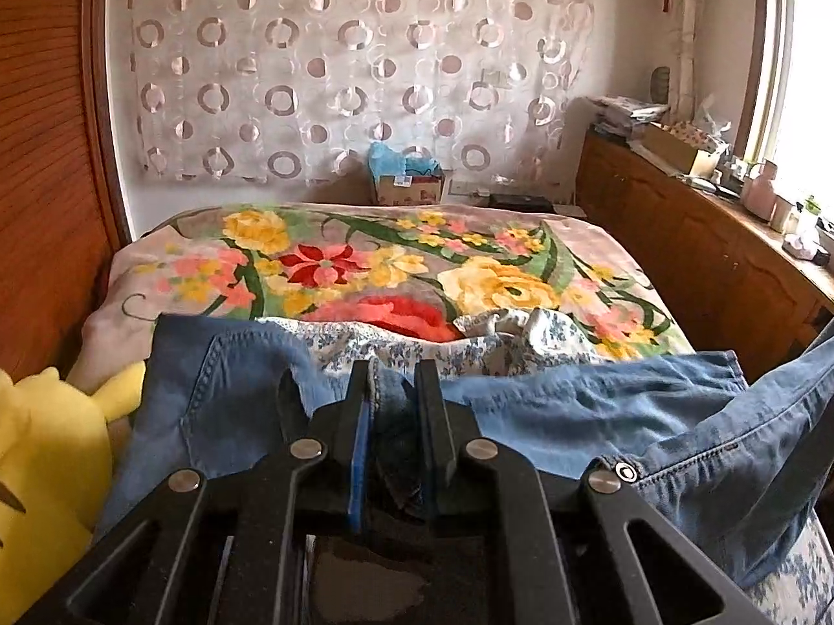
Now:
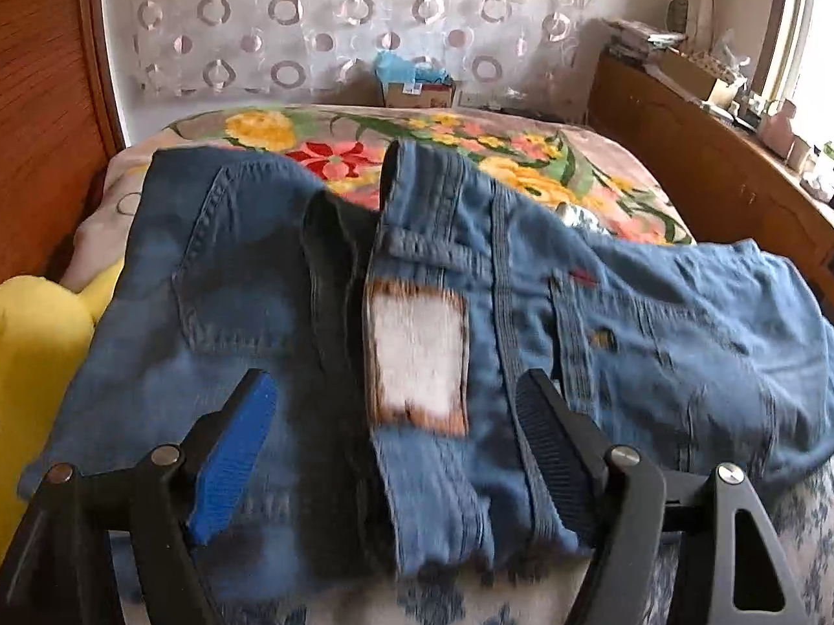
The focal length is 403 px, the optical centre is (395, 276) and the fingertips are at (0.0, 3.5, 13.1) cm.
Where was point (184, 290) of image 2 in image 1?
[190, 432]
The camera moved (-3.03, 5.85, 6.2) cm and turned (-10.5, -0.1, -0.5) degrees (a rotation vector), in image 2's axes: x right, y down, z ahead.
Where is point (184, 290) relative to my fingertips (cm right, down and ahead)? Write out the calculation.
Same point in image 1: (190, 432)
Lens distortion: too large to triangulate
Depth ≈ 19.2 cm
Right of the camera ≈ -11.1 cm
Down from the camera ≈ 0.7 cm
From the fingertips = (right, down, depth) - fingertips = (-11.1, 0.7, 19.2) - (0.0, 3.5, 13.1) = (-11.1, -2.8, 6.1) cm
Is that point where the fingertips would close? no
